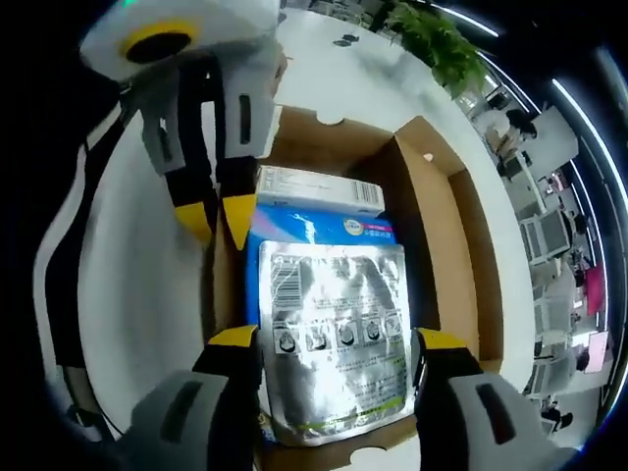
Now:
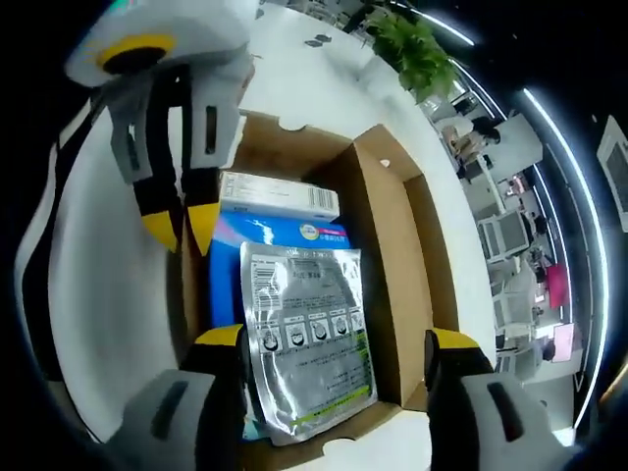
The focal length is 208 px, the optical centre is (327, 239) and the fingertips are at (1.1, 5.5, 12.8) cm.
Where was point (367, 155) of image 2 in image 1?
[409, 149]
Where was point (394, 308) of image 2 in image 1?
[441, 312]
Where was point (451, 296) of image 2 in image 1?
[498, 300]
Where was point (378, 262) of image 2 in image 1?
[425, 260]
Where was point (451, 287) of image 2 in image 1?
[498, 290]
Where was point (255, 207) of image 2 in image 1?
[296, 201]
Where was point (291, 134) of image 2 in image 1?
[330, 128]
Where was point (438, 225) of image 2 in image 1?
[484, 222]
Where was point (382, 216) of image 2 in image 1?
[428, 212]
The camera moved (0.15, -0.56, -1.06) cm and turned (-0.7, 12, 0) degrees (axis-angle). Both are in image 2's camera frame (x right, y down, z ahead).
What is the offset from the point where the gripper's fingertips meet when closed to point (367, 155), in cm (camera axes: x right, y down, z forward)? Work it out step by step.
Same point in image 1: (409, 149)
Lens distortion: too large to triangulate
Depth ≈ 24.1 cm
Right of the camera ≈ 5.0 cm
Down from the camera ≈ -10.4 cm
Offset = (right, down, depth) − fingertips = (5.0, -10.4, 24.1) − (1.1, 5.5, 12.8) = (3.9, -15.9, 11.3) cm
Between the fingers? no
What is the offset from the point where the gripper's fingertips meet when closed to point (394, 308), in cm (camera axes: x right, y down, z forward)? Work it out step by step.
Same point in image 1: (441, 312)
Lens distortion: too large to triangulate
Depth ≈ 17.6 cm
Right of the camera ≈ 6.2 cm
Down from the camera ≈ 6.4 cm
Offset = (right, down, depth) − fingertips = (6.2, 6.4, 17.6) − (1.1, 5.5, 12.8) = (5.1, 0.9, 4.8) cm
Between the fingers? no
